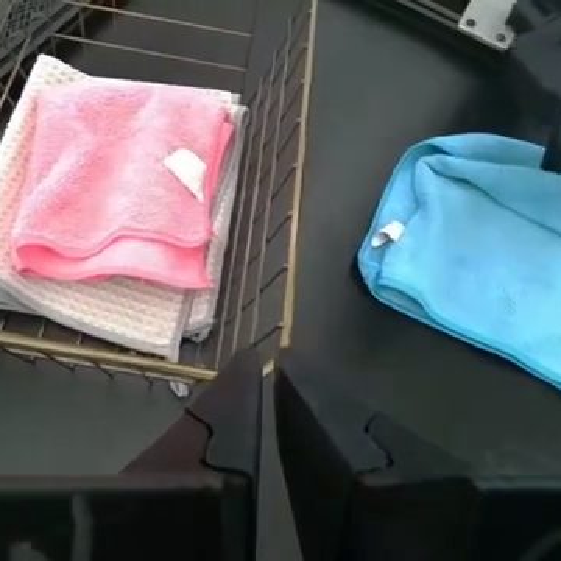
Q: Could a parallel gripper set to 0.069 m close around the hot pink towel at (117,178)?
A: no
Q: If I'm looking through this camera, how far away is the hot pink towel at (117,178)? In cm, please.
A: Maybe 32.7 cm.
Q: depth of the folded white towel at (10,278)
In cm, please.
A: Around 30.6 cm.
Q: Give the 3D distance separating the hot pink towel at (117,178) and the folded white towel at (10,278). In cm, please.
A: About 9.2 cm.
